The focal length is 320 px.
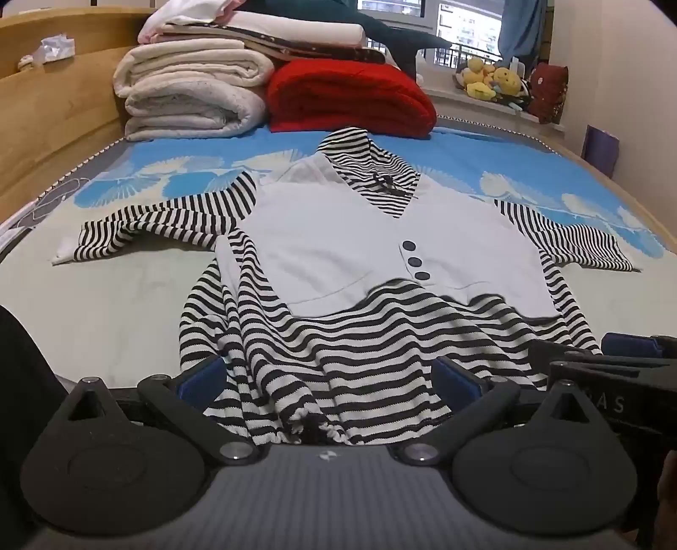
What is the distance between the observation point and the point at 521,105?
1.35 m

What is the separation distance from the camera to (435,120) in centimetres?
96.4

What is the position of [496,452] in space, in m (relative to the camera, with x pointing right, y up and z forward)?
(0.035, -0.036, 0.054)

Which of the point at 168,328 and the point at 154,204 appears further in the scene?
the point at 154,204

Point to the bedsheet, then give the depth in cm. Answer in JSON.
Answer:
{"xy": [127, 296], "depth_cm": 35.4}

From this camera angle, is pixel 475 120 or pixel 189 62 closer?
pixel 189 62

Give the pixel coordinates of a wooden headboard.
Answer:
(51, 114)

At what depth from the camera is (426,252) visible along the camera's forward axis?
17.48 inches

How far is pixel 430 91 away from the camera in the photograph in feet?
4.24

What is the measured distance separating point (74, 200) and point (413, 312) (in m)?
0.81

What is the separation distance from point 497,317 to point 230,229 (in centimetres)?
38.2

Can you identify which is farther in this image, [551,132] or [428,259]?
[551,132]

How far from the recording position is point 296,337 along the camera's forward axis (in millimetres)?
320

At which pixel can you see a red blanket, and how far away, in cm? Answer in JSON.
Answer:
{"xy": [351, 97], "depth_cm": 88.9}

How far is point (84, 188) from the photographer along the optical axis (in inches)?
24.91

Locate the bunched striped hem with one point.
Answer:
[322,406]

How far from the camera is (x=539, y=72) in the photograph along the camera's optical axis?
1223 mm

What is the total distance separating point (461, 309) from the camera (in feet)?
1.17

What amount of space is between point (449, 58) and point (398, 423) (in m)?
2.53

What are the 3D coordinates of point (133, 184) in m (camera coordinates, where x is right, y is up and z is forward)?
(-0.481, 0.240, 0.636)

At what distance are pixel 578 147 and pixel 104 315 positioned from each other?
80.75 inches
